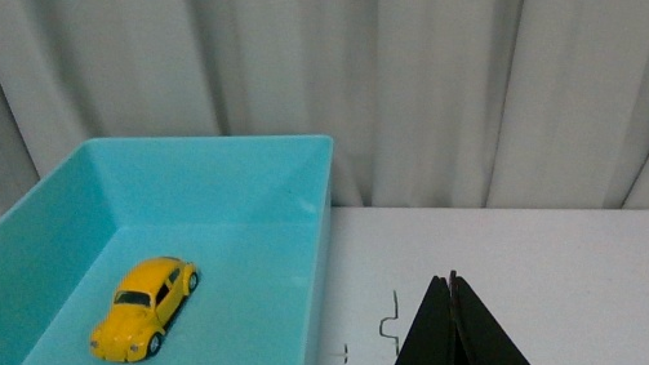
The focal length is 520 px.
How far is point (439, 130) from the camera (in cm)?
52.8
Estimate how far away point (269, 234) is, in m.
0.526
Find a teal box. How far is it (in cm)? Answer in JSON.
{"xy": [121, 222], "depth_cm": 53.0}
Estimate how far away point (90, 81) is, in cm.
50.3
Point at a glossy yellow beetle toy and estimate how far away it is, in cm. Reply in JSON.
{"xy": [158, 285], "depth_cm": 41.0}
